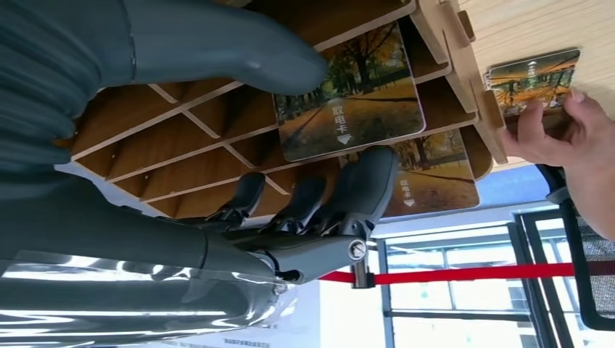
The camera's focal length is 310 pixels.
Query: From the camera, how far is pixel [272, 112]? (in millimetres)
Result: 137 mm
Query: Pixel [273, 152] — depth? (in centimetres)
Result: 16.6 cm
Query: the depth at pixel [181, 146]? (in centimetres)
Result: 16.0 cm
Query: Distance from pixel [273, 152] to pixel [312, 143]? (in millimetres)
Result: 46 mm
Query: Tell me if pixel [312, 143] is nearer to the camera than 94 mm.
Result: no
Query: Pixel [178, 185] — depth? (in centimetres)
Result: 19.4 cm
